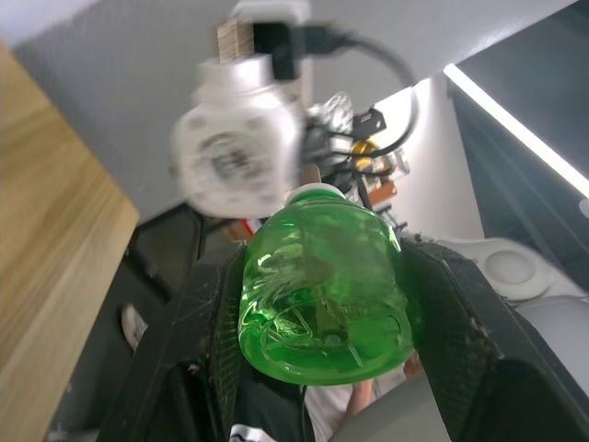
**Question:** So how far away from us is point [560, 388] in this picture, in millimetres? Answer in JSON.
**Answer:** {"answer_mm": 55}

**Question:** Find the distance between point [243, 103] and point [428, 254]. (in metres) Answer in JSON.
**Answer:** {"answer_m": 0.093}

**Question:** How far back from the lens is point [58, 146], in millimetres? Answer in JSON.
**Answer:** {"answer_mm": 485}

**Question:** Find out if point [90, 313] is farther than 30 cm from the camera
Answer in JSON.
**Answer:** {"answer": true}

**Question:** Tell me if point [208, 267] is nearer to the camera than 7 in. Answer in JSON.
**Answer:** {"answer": true}

